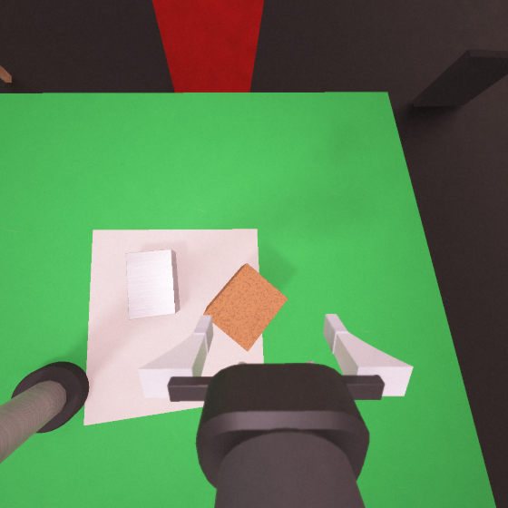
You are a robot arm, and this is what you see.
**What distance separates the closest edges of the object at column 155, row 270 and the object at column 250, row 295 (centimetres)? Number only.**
5

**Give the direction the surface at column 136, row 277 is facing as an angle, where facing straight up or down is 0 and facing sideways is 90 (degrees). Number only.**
0

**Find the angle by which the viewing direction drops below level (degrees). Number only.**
78

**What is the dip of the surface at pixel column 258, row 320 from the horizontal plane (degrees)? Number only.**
0

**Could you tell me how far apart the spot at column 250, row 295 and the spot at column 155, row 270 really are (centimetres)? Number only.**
16

